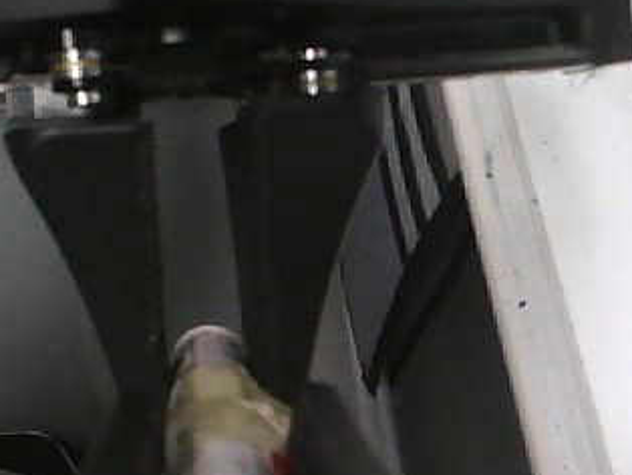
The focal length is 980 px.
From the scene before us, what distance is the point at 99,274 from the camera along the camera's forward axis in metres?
0.153

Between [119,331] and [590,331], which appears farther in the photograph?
[590,331]

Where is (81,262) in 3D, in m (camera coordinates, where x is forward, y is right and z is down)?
(0.152, -0.037, 0.004)

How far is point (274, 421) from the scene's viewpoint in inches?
4.03

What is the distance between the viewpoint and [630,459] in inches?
10.12

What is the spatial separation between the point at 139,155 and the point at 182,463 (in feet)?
0.217

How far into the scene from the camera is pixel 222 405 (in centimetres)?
10.7

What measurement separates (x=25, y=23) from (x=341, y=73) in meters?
0.049

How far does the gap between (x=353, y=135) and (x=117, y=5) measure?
4.3cm

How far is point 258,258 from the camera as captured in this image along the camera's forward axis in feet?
0.526

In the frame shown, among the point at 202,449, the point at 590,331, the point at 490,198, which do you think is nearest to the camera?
the point at 202,449

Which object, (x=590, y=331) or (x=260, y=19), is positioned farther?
(x=590, y=331)

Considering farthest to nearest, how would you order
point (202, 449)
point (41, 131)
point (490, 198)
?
1. point (490, 198)
2. point (41, 131)
3. point (202, 449)

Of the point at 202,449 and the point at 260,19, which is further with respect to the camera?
the point at 260,19

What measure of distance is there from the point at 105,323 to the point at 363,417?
0.571 m

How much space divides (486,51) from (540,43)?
10 mm

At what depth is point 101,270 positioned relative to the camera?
15.3cm

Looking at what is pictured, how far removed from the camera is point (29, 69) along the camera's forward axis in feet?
0.498

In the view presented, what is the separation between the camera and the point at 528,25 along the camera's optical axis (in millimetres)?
178

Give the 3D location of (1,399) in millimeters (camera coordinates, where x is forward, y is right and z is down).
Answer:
(1150, -373, 193)

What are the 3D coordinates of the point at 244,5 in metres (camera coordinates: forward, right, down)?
(0.144, -0.011, -0.034)

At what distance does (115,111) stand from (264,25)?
0.088ft

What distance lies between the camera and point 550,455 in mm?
266
